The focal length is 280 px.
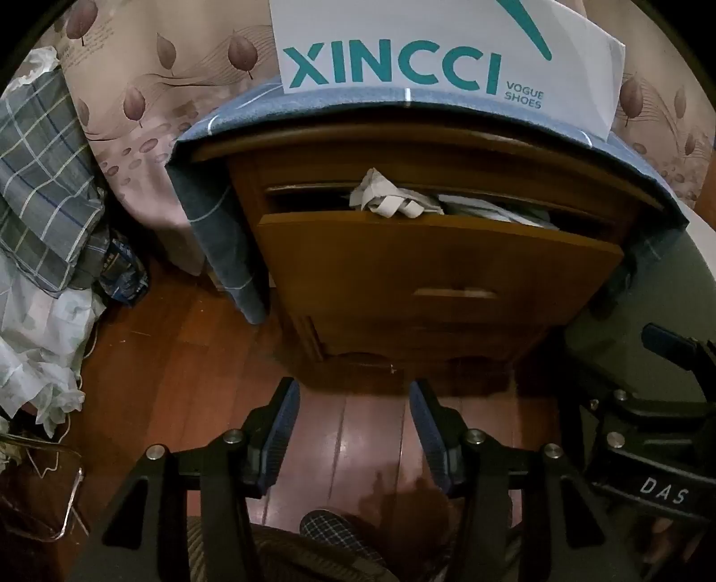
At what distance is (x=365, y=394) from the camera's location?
0.532 meters

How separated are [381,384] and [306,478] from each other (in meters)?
0.242

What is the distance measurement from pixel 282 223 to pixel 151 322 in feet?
2.140

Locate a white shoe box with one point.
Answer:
(448,49)

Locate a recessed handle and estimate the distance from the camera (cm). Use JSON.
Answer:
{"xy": [454, 293], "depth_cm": 34.4}

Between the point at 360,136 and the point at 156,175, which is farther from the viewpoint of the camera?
the point at 156,175

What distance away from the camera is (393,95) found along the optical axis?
0.148 meters

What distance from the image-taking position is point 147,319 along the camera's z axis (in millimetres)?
659

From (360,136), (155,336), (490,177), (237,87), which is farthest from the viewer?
(155,336)

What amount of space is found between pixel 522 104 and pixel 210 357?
71.5 centimetres

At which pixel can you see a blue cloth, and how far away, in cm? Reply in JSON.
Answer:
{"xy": [358, 105], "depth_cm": 14.9}

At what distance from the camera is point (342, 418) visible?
50.6 cm

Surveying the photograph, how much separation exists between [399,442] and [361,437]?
74 millimetres

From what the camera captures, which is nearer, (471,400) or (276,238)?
(276,238)

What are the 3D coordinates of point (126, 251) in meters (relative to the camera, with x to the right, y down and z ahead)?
(-0.690, -0.171, 0.611)

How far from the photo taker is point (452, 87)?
163 millimetres

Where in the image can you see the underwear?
(387, 197)

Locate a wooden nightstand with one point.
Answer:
(394, 331)

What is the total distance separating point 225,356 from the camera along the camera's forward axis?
58.6cm

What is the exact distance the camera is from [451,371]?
0.542 m

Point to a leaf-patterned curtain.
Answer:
(148, 72)

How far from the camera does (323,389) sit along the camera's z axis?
0.541m

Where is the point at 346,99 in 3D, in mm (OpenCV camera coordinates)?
(-5, -142, 148)
